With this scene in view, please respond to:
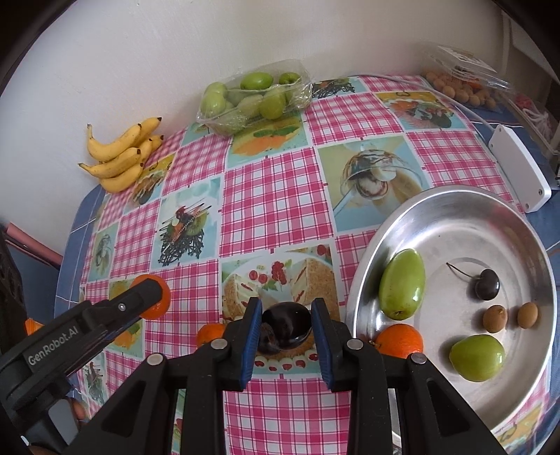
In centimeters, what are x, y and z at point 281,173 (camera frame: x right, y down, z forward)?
(-0.3, -8.7, 24.9)

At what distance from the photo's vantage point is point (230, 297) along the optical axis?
0.688 feet

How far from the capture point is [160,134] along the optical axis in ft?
1.284

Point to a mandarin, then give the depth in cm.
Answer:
[398, 341], 12.3 cm

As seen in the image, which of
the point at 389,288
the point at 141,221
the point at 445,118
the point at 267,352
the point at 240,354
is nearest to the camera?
the point at 240,354

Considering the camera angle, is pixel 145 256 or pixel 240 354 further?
pixel 145 256

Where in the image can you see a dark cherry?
(486,284)

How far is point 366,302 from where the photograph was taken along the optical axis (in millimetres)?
151

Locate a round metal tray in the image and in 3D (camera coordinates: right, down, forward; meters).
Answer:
[454,217], at (0.166, -0.028, 0.159)

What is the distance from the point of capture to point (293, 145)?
260mm

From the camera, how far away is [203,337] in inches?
6.73

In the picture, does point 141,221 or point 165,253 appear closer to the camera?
point 165,253

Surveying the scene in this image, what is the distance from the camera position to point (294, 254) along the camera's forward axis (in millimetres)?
206

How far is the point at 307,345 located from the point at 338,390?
0.363 feet

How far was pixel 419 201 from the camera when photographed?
153mm

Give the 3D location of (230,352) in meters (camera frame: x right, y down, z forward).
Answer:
(-0.021, 0.042, 0.076)

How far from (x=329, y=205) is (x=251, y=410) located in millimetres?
220

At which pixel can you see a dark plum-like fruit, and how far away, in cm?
(286,327), 11.9 cm

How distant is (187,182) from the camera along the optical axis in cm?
29.6

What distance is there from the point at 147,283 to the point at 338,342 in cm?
13.1

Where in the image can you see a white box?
(517, 168)

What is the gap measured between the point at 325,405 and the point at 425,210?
0.190 metres
